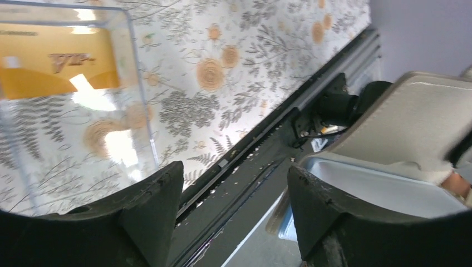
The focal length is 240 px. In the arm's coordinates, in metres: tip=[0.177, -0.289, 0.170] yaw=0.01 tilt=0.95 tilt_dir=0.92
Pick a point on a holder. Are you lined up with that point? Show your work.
Holder: at (412, 128)
Spot straight below the gripper: (142, 134)
Error right in the image ≈ 0.048 m
Error up in the image ≈ 0.029 m
Image right, in the arm's axes = (cos(yaw), sin(yaw)) = (cos(0.01), sin(0.01)) = (1.000, 0.010)
Image up, in the arm's axes = (-sin(yaw), cos(yaw)) = (-0.010, 1.000)
Move = error right · image right + error up · image up = 0.048 · (1.000, 0.010) + 0.029 · (-0.010, 1.000) = (0.048, 0.029) m
Target = tip + move = (0.177, -0.289) + (0.048, 0.029) = (0.225, -0.260) m
Distance to move = √(0.048² + 0.029²) = 0.056 m
Lined up (within 0.02 m)? 0.056 ≥ 0.02, so no
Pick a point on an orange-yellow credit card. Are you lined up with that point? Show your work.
Orange-yellow credit card: at (56, 67)
Spot straight below the gripper: (142, 134)
Error right in the image ≈ -0.073 m
Error up in the image ≈ 0.068 m
Image right, in the arm's axes = (cos(yaw), sin(yaw)) = (cos(0.01), sin(0.01)) = (1.000, 0.010)
Image up, in the arm's axes = (-sin(yaw), cos(yaw)) = (-0.010, 1.000)
Move = error right · image right + error up · image up = -0.073 · (1.000, 0.010) + 0.068 · (-0.010, 1.000) = (-0.074, 0.067) m
Target = tip + move = (0.177, -0.289) + (-0.074, 0.067) = (0.103, -0.222) m
Distance to move = √((-0.074)² + 0.067²) = 0.100 m
Lined up (within 0.02 m)? 0.100 ≥ 0.02, so no
